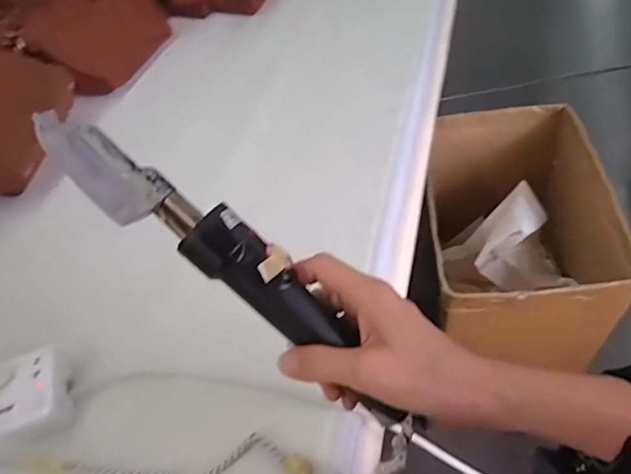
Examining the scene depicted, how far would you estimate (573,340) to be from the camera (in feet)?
2.74

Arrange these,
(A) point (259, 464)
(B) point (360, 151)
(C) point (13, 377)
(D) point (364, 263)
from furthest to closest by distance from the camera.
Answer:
(B) point (360, 151) > (D) point (364, 263) > (C) point (13, 377) > (A) point (259, 464)

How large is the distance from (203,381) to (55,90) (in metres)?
0.68

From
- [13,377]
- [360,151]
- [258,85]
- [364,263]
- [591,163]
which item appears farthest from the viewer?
[258,85]

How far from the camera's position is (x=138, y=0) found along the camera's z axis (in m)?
1.01

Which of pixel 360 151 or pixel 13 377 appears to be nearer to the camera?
pixel 13 377

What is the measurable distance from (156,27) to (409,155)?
25.44 inches

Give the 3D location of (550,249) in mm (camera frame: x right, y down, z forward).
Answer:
(512, 28, 1062)

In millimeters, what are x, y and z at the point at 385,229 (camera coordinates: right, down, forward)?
(101, -11, 703)

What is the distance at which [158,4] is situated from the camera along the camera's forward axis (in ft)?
3.67

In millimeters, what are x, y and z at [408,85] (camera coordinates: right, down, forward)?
(163, -266, 855)

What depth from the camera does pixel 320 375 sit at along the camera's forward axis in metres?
0.26

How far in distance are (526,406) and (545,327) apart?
2.138ft

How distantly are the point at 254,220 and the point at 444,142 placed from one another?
1.695ft

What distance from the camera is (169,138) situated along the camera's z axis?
0.95m

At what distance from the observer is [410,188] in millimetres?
756

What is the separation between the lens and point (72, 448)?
516 mm

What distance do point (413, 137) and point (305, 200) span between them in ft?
0.68

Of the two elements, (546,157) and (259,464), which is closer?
(259,464)

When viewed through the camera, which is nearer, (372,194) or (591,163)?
(372,194)

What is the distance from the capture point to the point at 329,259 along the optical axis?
287 mm

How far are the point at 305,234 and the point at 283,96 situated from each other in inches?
14.92

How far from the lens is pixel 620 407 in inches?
9.89
